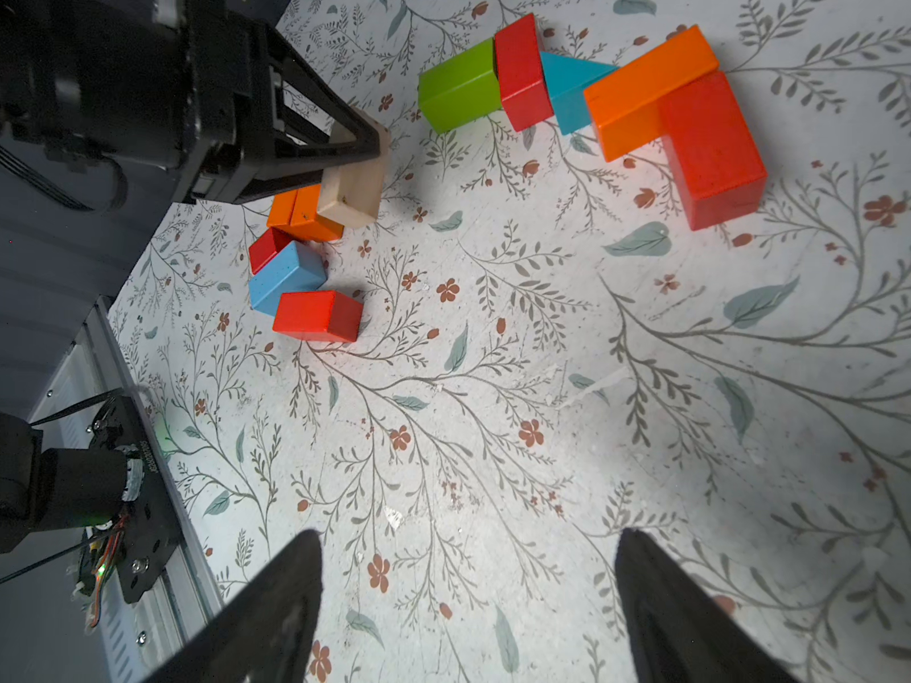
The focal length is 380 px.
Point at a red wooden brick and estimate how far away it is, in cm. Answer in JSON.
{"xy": [717, 169], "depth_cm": 17.3}
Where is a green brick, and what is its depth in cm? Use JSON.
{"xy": [459, 86], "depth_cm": 26.4}
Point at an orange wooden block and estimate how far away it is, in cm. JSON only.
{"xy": [623, 98], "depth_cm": 20.4}
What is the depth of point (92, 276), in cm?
51.5
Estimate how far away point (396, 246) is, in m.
0.294
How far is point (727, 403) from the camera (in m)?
0.173
